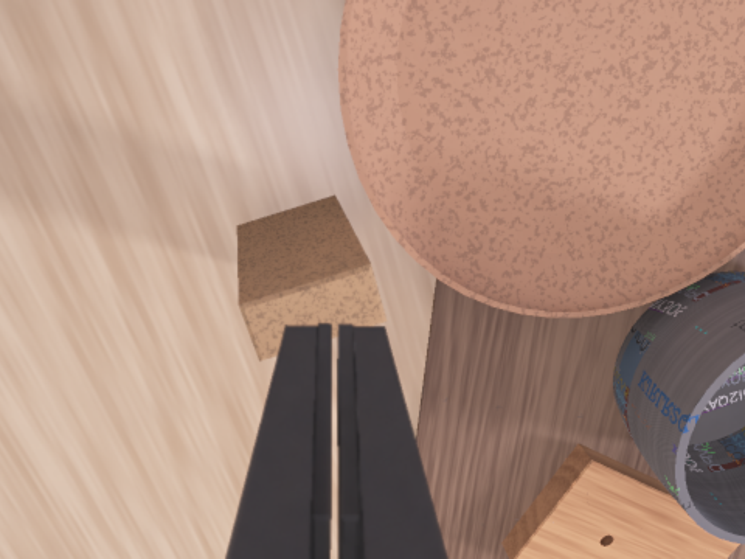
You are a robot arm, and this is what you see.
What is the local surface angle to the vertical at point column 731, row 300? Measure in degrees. ~6°
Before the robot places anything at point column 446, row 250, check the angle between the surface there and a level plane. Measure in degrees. ~31°
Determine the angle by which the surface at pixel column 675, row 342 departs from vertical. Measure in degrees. ~5°
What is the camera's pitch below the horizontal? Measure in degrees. ~65°
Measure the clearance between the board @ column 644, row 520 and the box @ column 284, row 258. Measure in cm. ~10 cm
